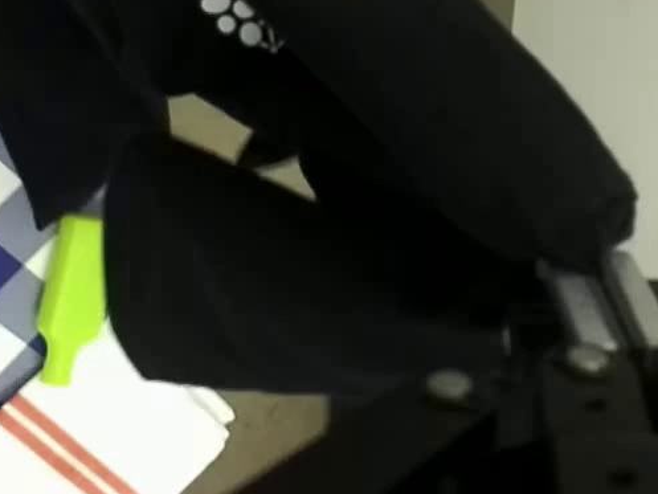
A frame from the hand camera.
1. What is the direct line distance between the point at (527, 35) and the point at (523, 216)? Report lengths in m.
Somewhere around 1.513 m.
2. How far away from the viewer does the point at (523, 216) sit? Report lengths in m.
Approximately 0.161 m.
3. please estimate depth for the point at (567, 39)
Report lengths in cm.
Depth: 151.9 cm.
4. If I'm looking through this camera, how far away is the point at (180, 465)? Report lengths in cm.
Somewhere near 80.4 cm.
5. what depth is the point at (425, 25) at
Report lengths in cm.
The point at (425, 25) sits about 16.2 cm away.
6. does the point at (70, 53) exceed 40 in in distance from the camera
No.
